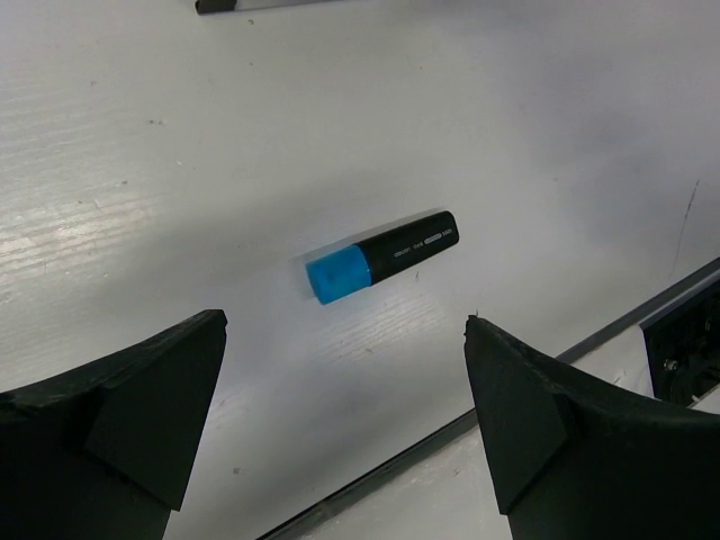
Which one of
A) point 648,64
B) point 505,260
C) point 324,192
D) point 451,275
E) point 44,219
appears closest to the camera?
point 44,219

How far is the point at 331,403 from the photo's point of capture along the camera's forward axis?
0.27 metres

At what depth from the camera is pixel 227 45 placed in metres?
0.23

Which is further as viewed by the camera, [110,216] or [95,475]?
[110,216]

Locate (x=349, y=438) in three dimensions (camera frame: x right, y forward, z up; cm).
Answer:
(-0.7, 27.9, -10.4)

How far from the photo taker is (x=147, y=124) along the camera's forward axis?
220mm

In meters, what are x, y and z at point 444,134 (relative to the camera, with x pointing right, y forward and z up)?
(0.057, 0.296, 0.094)

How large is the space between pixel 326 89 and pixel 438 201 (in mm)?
101

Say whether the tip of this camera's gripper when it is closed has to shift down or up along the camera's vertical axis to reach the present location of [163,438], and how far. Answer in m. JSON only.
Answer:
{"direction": "down", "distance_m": 0.023}

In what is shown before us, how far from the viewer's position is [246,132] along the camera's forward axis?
9.49 inches

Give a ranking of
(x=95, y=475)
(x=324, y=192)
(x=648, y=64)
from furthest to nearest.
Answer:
(x=648, y=64) > (x=324, y=192) > (x=95, y=475)

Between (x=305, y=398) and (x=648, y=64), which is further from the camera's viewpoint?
(x=648, y=64)

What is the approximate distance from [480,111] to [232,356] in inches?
9.09

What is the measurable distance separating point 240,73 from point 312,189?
2.86 inches

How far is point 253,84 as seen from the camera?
0.790 ft

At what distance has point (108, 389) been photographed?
0.270 ft

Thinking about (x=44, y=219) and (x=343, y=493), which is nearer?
(x=44, y=219)

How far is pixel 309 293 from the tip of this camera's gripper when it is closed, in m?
0.12

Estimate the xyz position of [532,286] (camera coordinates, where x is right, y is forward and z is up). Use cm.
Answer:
(13.3, 33.8, -0.9)

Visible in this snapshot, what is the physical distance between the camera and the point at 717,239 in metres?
0.44

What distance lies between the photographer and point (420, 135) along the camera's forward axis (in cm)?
28.8

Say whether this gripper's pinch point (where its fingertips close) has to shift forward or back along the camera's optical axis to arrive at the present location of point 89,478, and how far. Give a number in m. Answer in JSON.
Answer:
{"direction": "back", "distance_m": 0.072}

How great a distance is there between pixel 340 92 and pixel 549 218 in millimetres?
189

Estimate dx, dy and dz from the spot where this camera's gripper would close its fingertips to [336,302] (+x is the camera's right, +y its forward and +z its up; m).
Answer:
(-0.008, 0.120, 0.000)

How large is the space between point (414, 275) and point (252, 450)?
0.15m

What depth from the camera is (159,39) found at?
0.22 meters

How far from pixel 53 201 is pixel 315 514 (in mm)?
226
